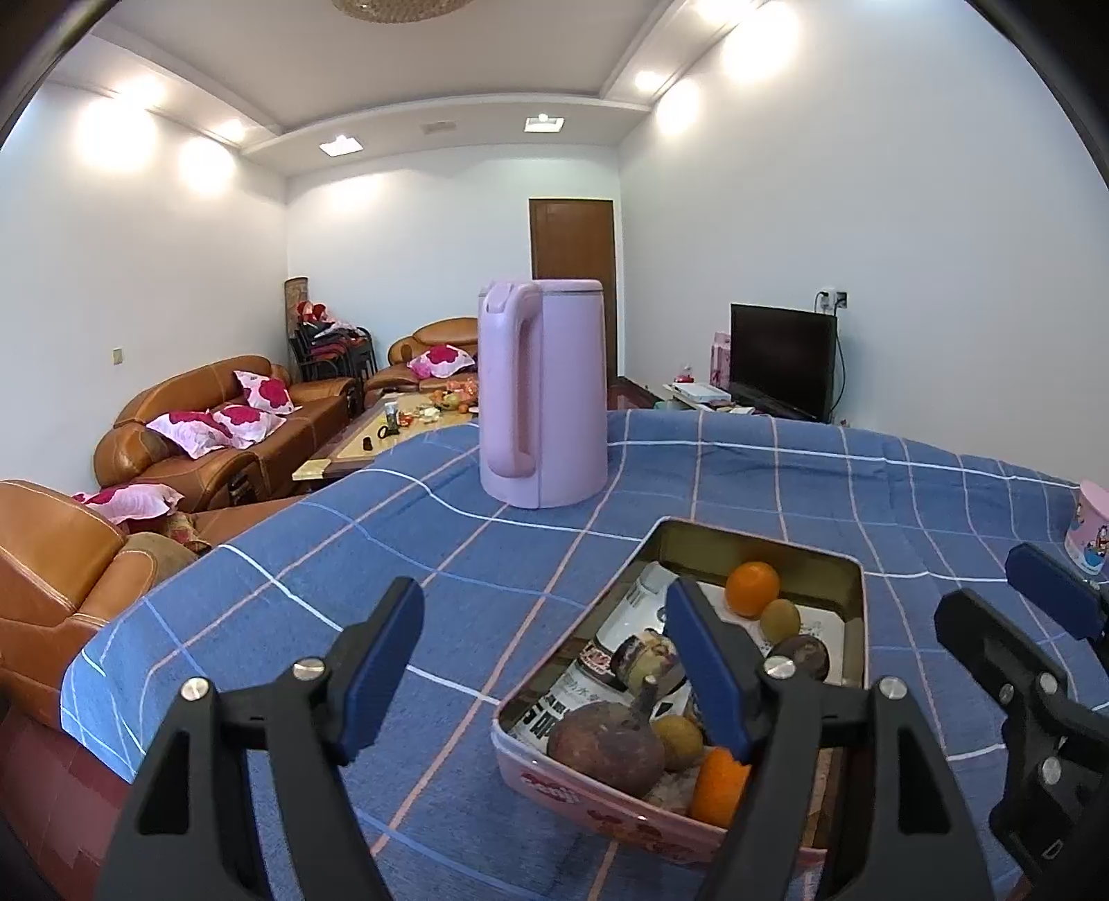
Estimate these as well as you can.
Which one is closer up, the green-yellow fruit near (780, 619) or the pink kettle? The green-yellow fruit.
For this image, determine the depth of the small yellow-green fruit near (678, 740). 15.2 cm.
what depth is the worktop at 33.0 cm.
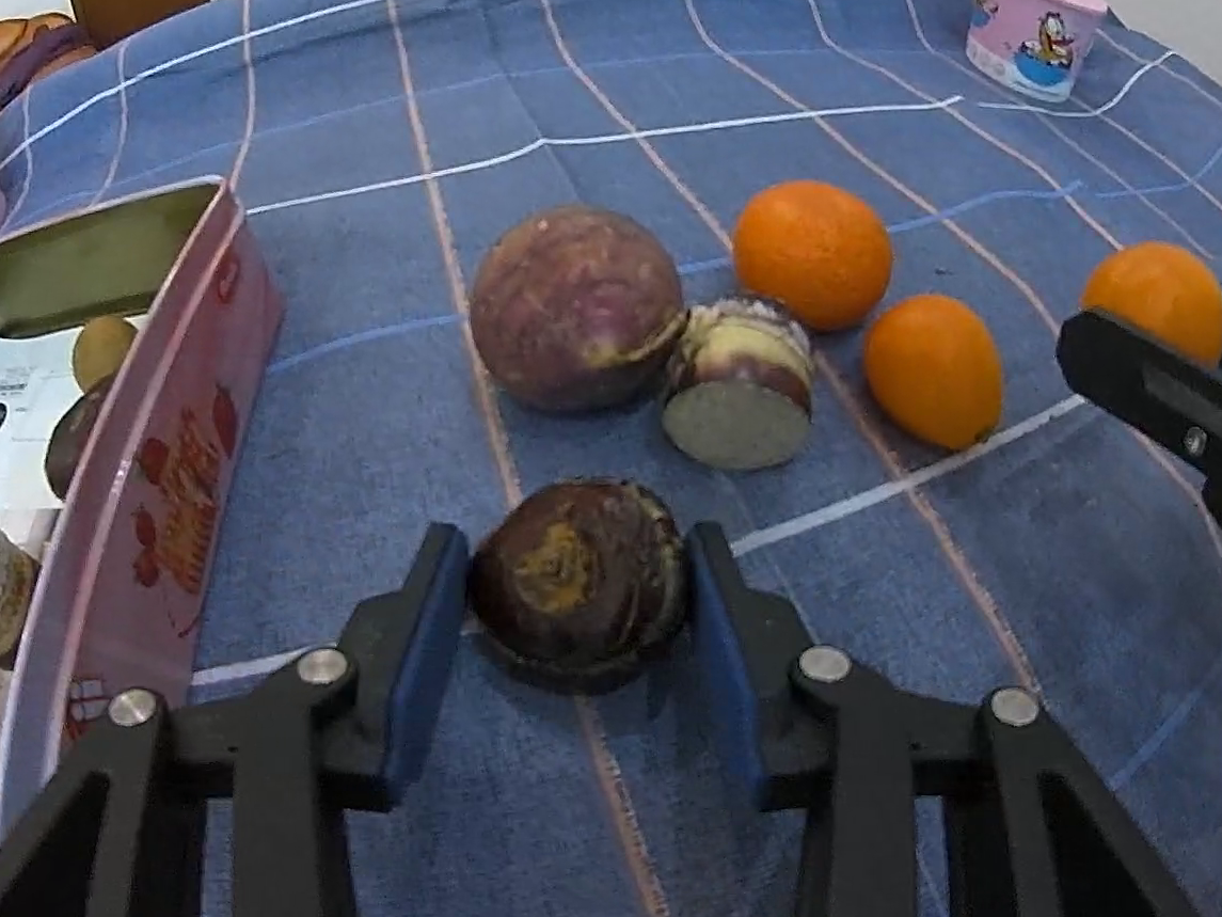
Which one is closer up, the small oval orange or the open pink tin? The open pink tin.
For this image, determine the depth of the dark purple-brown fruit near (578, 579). 10.4 cm.
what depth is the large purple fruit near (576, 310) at 13.3 cm.
